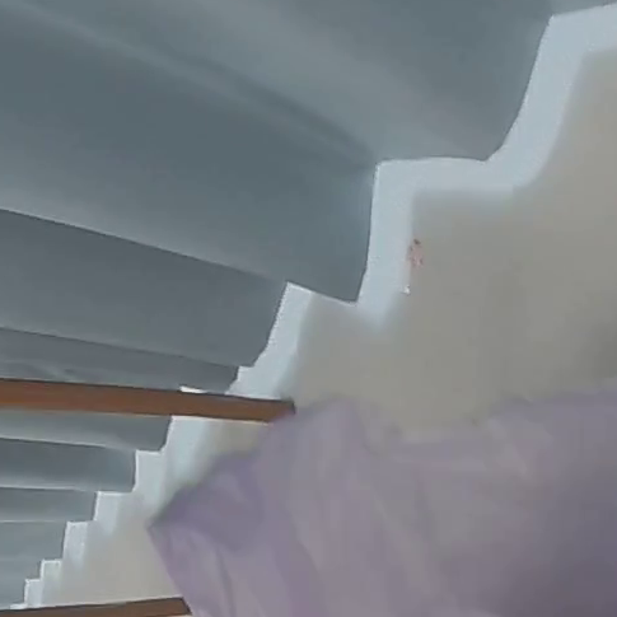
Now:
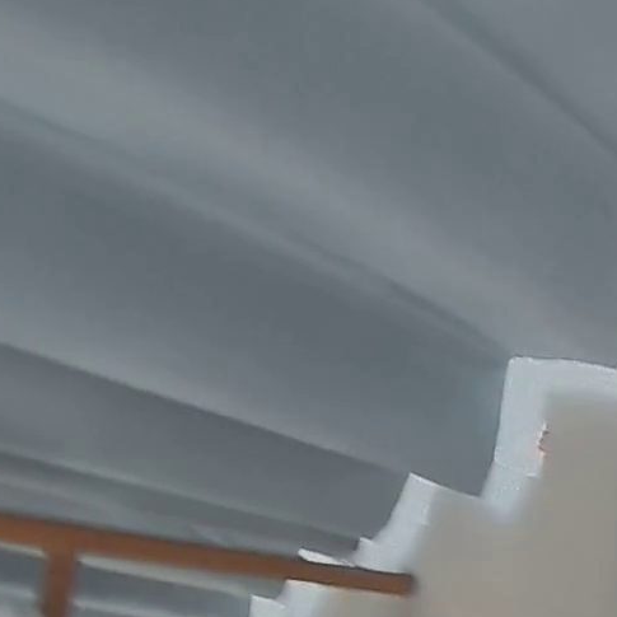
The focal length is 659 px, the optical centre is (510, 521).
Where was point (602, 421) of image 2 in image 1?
[471, 222]
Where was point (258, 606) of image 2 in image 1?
[141, 460]
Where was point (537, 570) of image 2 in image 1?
[416, 376]
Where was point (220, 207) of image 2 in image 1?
[70, 18]
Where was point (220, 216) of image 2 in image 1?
[70, 27]
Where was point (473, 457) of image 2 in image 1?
[346, 264]
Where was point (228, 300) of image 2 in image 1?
[81, 113]
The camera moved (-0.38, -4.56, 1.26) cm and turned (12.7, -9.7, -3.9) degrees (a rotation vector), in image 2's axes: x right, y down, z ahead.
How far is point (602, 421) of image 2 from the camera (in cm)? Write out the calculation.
In image 1: (471, 222)
Lens distortion: too large to triangulate
Estimated depth ~ 58.1 cm
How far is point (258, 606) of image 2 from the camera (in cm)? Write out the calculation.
In image 1: (141, 460)
Lens distortion: too large to triangulate
Estimated depth ~ 101.7 cm
